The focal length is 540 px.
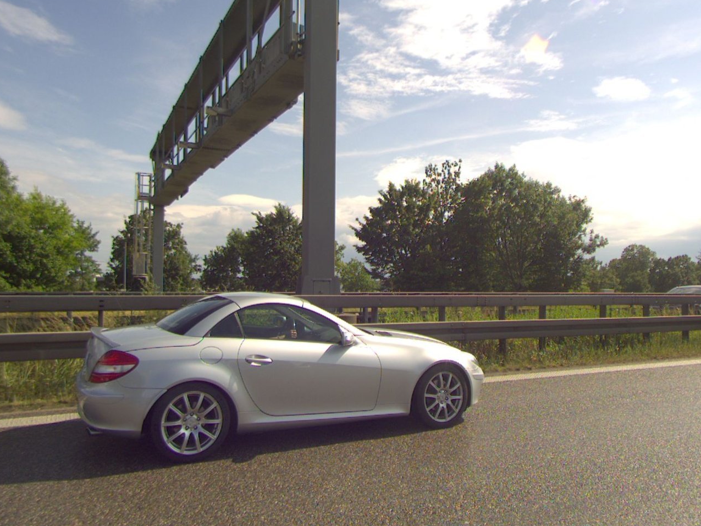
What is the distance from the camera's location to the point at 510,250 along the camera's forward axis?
4780 centimetres

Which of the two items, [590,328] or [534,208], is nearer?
[590,328]

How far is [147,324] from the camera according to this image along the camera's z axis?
4.29 m

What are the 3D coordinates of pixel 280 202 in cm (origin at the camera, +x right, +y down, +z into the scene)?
(-551, -455, 4258)

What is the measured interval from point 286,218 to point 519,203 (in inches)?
736

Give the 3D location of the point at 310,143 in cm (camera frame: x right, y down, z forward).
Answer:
(-67, -194, 912)

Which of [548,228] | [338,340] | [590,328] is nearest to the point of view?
[338,340]

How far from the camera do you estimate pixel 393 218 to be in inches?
1568

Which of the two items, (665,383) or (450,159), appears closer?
(665,383)

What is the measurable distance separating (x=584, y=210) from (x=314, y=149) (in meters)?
40.8

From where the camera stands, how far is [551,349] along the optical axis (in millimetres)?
9894

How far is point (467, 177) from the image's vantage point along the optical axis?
38645mm

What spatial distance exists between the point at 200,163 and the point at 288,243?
24901mm

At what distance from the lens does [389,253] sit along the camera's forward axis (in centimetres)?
3951

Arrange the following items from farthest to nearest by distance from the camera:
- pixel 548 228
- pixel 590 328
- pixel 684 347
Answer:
pixel 548 228 → pixel 684 347 → pixel 590 328

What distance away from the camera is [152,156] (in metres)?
27.0

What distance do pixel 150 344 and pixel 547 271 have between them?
43.6 m

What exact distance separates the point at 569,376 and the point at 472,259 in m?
32.1

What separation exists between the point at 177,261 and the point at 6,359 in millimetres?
36863

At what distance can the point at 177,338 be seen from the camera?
4.23 metres

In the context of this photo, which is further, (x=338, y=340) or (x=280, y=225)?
(x=280, y=225)

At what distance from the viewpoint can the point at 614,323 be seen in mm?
10619

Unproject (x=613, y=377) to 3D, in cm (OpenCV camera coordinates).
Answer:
(383, 160, 795)
